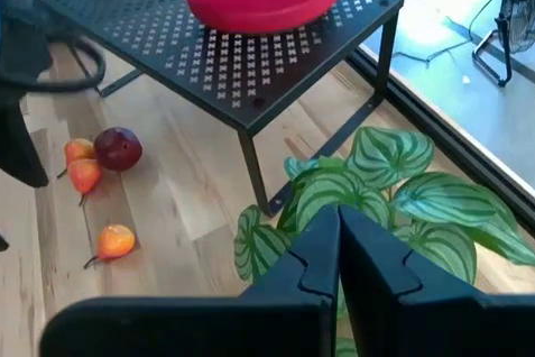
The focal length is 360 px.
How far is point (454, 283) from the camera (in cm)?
6.1
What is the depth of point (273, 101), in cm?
26.4
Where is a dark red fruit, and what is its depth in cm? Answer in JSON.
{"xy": [117, 145], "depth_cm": 37.9}
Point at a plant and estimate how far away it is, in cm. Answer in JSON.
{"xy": [443, 214], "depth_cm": 19.7}
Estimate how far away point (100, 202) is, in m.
0.38
